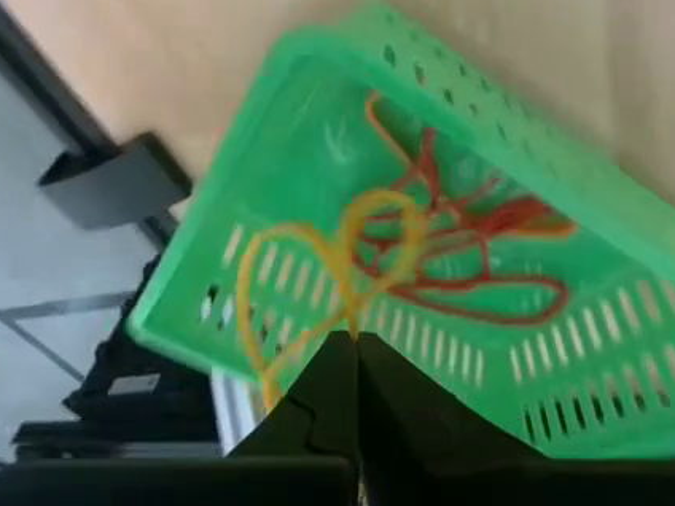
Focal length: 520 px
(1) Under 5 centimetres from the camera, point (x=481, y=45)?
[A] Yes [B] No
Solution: B
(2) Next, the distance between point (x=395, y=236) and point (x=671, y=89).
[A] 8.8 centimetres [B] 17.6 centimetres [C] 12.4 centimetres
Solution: A
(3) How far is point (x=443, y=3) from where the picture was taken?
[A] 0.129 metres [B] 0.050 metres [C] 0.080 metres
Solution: A
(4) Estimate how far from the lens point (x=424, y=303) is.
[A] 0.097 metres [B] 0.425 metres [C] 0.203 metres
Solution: C
